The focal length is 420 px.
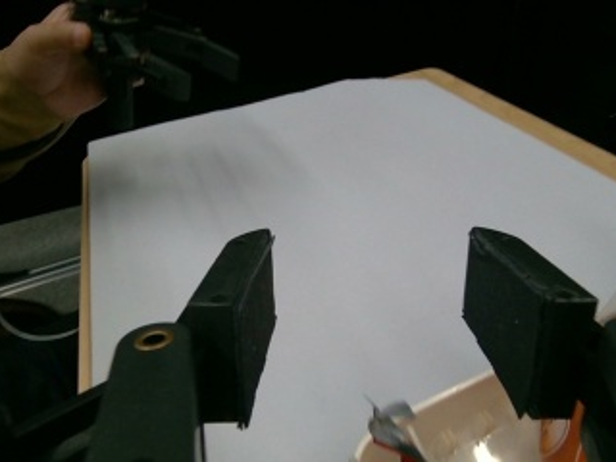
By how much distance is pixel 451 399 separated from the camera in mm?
209

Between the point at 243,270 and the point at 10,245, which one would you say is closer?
the point at 243,270

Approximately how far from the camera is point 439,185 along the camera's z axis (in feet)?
1.428

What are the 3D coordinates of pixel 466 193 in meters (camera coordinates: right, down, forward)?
(0.164, -0.039, 0.421)

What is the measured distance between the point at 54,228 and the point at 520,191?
1589 mm

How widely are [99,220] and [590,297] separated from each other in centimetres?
46.9

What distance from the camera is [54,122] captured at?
1.351 feet

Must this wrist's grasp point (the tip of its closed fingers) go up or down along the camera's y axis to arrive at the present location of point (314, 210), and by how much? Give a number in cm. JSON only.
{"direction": "up", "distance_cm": 2.7}

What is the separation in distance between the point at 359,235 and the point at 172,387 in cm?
34.0

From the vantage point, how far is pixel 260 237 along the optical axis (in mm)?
95

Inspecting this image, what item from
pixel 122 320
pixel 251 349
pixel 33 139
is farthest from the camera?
pixel 33 139

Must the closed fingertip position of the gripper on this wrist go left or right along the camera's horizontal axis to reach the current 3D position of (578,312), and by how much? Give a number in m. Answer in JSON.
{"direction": "right", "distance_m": 0.028}

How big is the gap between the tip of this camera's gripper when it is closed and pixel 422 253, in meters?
0.264

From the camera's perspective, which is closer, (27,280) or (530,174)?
(530,174)

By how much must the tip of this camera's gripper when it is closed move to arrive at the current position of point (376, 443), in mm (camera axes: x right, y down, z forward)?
(16, 94, 83)

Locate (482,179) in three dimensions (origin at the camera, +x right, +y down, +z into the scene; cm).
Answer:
(18.6, -5.4, 43.5)

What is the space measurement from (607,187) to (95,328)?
1.609 feet

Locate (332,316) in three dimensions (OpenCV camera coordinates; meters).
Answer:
(0.019, 0.066, 0.321)

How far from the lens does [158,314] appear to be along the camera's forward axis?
34.2 centimetres

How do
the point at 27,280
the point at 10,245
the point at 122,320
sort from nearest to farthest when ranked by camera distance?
the point at 122,320 < the point at 27,280 < the point at 10,245

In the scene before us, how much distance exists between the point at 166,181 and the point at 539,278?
0.475m

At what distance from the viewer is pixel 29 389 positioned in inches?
14.39

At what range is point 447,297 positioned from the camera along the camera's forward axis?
12.68 inches

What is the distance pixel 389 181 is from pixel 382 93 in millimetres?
236

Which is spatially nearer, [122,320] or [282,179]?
[122,320]

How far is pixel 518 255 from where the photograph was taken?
3.19 inches

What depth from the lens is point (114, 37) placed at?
1.163ft
